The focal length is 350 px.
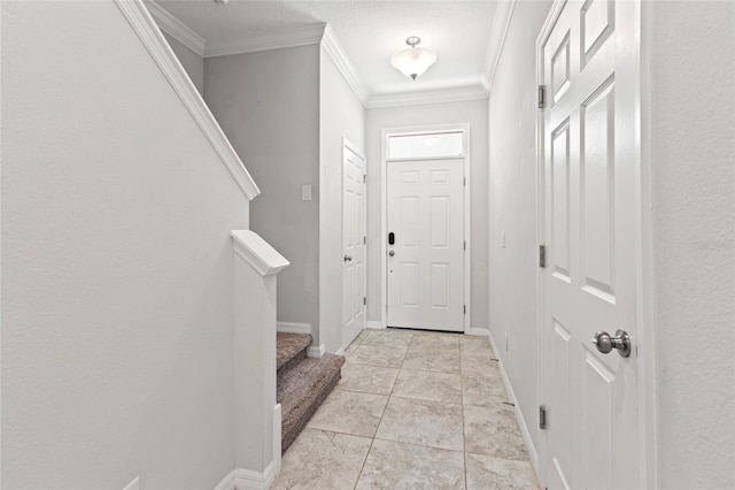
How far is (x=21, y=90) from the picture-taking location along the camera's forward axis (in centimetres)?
79

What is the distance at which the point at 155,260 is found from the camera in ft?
3.86

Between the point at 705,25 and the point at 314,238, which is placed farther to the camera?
the point at 314,238

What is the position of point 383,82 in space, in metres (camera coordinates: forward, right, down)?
(3.80, 0.17, -1.76)

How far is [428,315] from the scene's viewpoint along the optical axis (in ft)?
13.7

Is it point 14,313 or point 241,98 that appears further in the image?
point 241,98

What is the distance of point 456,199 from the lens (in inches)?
160

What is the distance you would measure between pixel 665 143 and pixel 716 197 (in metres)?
0.18

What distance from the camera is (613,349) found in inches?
35.5

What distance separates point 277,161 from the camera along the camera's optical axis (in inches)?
116

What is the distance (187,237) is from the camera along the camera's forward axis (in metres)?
1.32

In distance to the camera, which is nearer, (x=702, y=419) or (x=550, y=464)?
(x=702, y=419)

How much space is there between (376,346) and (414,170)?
205cm

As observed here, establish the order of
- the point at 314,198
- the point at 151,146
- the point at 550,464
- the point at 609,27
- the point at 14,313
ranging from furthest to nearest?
the point at 314,198
the point at 550,464
the point at 151,146
the point at 609,27
the point at 14,313

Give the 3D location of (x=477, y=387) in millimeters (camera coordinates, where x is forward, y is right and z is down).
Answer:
(2666, 831, 1075)

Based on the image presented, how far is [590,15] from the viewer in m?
1.07

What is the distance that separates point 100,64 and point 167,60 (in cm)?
25

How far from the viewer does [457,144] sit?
413 centimetres

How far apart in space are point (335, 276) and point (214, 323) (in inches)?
70.2

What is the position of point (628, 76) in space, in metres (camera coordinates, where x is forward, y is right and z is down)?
(0.81, 0.60, -0.39)

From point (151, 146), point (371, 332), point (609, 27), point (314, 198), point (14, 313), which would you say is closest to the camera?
point (14, 313)

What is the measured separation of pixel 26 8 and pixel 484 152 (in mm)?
3843

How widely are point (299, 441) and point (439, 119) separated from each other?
3537 mm
